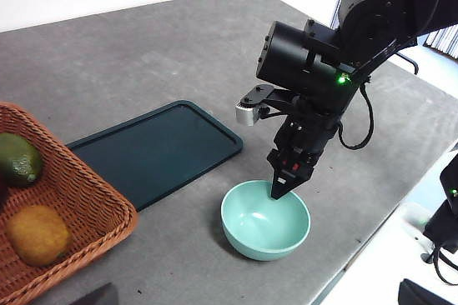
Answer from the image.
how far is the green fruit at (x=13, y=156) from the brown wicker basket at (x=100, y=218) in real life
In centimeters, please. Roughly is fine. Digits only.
13
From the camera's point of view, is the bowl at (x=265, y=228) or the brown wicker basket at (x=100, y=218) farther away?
bowl
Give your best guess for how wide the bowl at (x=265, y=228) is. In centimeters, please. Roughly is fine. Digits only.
12
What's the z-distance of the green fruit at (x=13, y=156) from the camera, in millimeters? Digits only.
466
